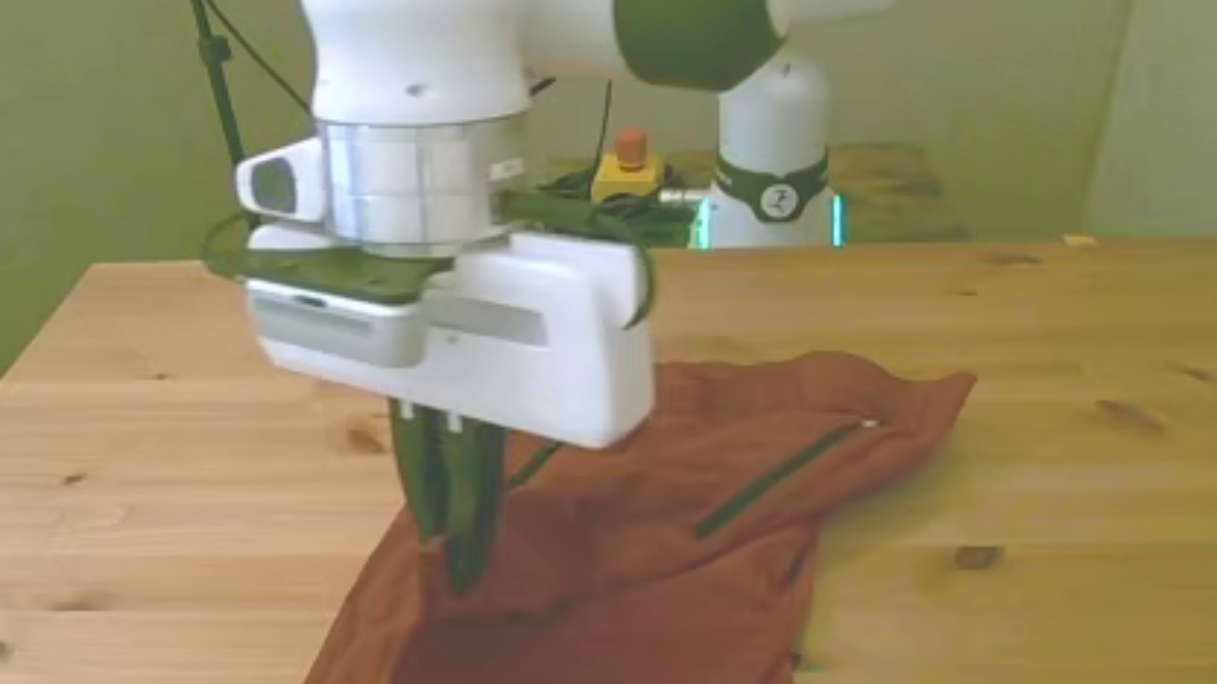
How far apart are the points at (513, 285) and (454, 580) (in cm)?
16.0
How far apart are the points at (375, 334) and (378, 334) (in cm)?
0.2
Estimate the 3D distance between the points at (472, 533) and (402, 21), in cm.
23.1
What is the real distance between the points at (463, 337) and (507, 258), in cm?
4.4
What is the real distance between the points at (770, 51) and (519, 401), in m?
0.179
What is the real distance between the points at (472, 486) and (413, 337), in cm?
7.3
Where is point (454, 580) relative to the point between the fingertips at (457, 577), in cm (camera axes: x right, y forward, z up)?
0.1, -1.6, 0.2
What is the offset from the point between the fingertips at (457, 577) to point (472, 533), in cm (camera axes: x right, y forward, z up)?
0.9, -2.1, 2.4
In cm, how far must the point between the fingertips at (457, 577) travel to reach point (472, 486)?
6.0
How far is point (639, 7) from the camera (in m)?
0.459
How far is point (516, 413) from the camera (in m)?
0.467
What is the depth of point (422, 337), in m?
0.485
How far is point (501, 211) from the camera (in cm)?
45.4
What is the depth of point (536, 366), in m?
0.453
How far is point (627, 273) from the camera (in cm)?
43.3
